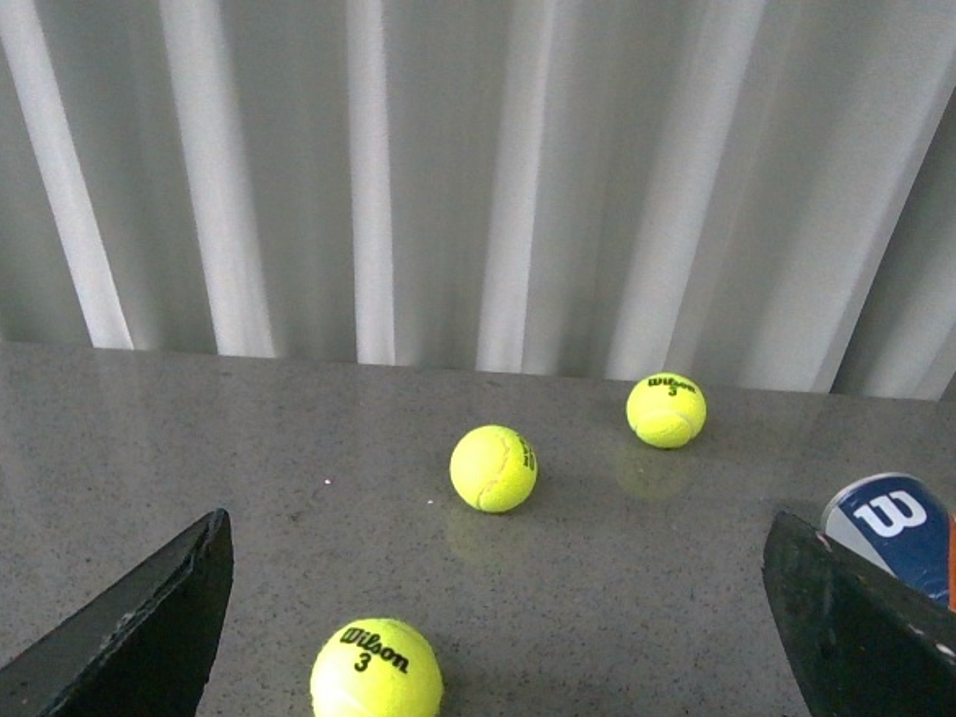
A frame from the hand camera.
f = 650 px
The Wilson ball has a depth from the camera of 31 centimeters.
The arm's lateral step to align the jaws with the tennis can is 25 centimeters to the right.
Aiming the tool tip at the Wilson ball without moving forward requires 4 centimeters to the left and 21 centimeters down.
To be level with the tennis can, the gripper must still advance 20 centimeters.
